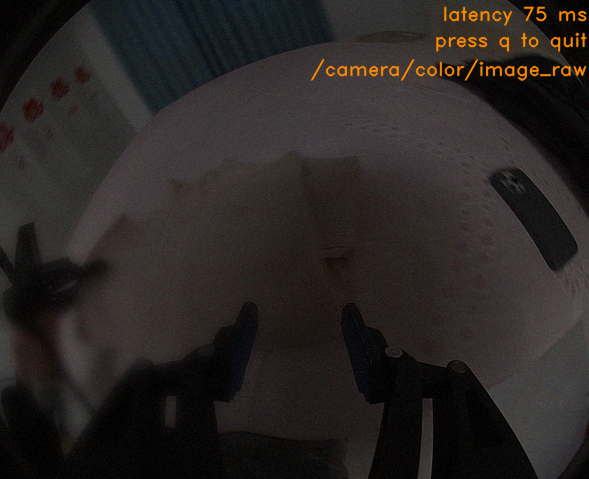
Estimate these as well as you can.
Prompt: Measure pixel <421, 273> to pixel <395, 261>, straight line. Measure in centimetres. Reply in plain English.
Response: ~2.5 centimeters

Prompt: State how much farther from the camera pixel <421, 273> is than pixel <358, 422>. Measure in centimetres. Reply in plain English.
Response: Looks like 4.4 centimeters.

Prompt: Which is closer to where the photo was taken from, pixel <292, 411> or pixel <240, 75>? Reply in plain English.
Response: Pixel <292, 411>, by the look of it.

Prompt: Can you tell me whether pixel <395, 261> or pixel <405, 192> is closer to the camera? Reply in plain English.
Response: pixel <395, 261>

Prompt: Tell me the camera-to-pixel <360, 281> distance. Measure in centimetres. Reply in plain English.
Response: Maybe 17.8 centimeters.

